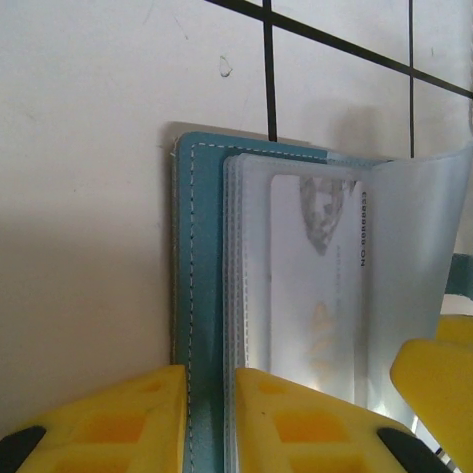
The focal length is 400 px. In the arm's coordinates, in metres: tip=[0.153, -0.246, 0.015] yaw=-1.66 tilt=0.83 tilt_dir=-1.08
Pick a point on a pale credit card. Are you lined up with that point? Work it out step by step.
Pale credit card: at (309, 289)
Where the gripper would land, going straight down: (208, 386)
Error right in the image: about 0.032 m
Error up in the image: about 0.020 m
Image right, in the arm's axes = (cos(yaw), sin(yaw)) = (cos(-1.66), sin(-1.66)) = (-0.089, -0.996)
Image up, in the arm's axes = (-sin(yaw), cos(yaw)) = (0.996, -0.089)
Move = error right * image right + error up * image up = 0.032 * (-0.089, -0.996) + 0.020 * (0.996, -0.089) = (0.017, -0.034) m
Goal = tip + move = (0.153, -0.246) + (0.017, -0.034) = (0.170, -0.280) m
Distance to move = sqrt(0.017^2 + (-0.034)^2) = 0.038 m
Lined up (within 0.02 m)? 0.038 >= 0.02, so no
